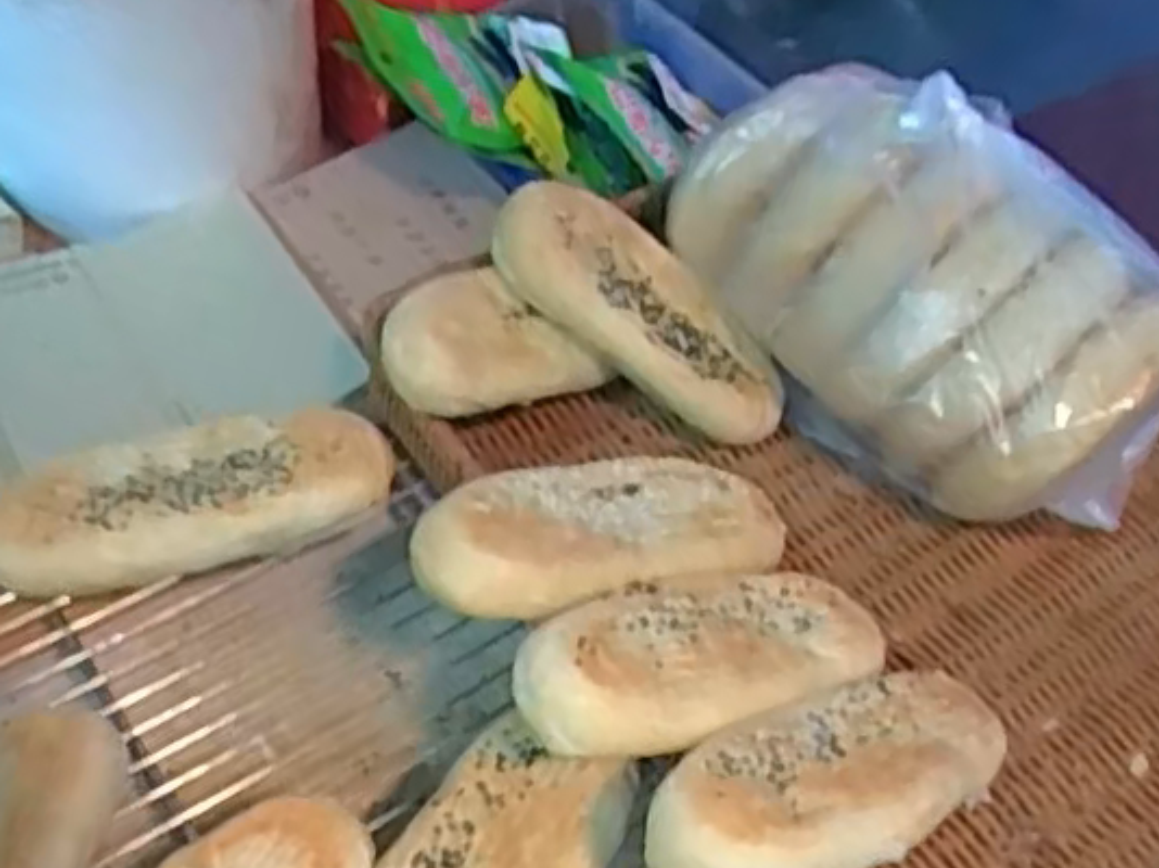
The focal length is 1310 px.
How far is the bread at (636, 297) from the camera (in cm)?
54.9
